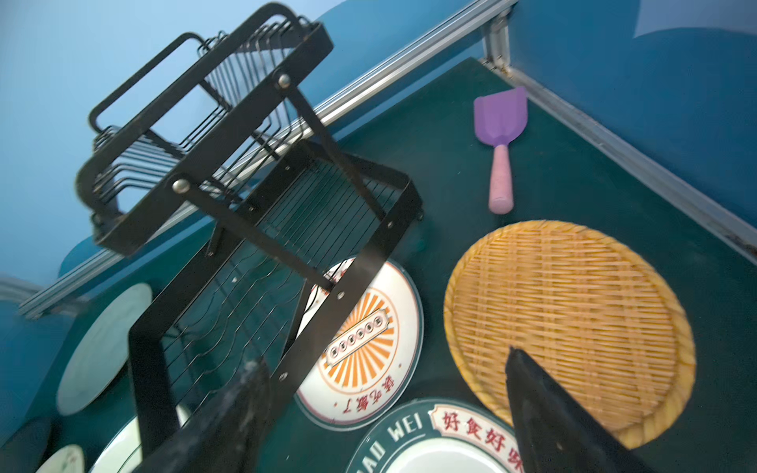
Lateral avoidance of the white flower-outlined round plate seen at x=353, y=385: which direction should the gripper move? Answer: right
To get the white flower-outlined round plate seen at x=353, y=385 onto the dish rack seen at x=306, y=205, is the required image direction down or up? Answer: up
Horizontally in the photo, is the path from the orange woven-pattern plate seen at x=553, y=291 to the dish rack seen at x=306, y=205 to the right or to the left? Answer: left
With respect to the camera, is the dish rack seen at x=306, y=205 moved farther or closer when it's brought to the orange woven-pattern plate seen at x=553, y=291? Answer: closer
